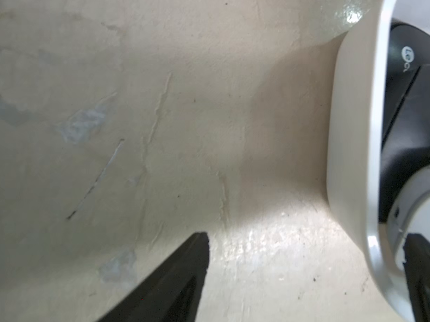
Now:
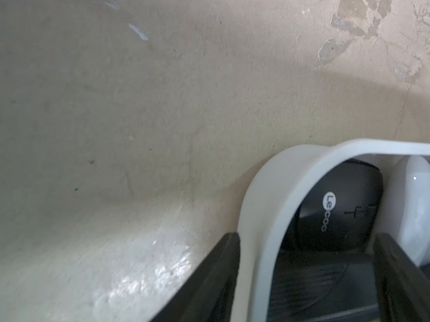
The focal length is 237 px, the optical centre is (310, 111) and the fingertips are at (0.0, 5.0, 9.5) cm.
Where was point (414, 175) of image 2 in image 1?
out of view
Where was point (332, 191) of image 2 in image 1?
[409, 46]
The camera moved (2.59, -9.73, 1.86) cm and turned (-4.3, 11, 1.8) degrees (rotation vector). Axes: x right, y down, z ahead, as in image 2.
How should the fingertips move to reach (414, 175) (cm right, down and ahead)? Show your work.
Same point in image 1: out of view, so can't triangulate
Estimated depth ≈ 16.3 cm
Right of the camera ≈ 7.2 cm
Down from the camera ≈ 4.1 cm
Offset = (right, down, depth) − fingertips = (7.2, 4.1, 16.3) − (0.0, 5.0, 9.5) = (7.2, -0.9, 6.8) cm
Is that point where the fingertips would close? no
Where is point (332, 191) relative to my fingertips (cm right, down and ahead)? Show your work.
Same point in image 1: (409, 46)
Lens distortion: small
With the camera's turn undone = (409, 46) rotated by (4.3, -11, -1.8) degrees = (358, 28)
Disparity in y = 28 − 191 = -163 px
Pixels from centre = 28 − 111 = -83 px
Depth = (focal length × move down − pixels from centre × move ahead) / disparity = (237 × (-9.73) − (-83) × 1.86) / (-163) = (-2306.01 − (-154.38)) / (-163) = -2151.63 / (-163) = 13.2 cm
Right of the camera ≈ 1.2 cm
Down from the camera ≈ 4.2 cm
Offset = (right, down, depth) − fingertips = (1.2, 4.2, 13.2) − (0.0, 5.0, 9.5) = (1.2, -0.8, 3.7) cm
Is that point where the fingertips would close? no
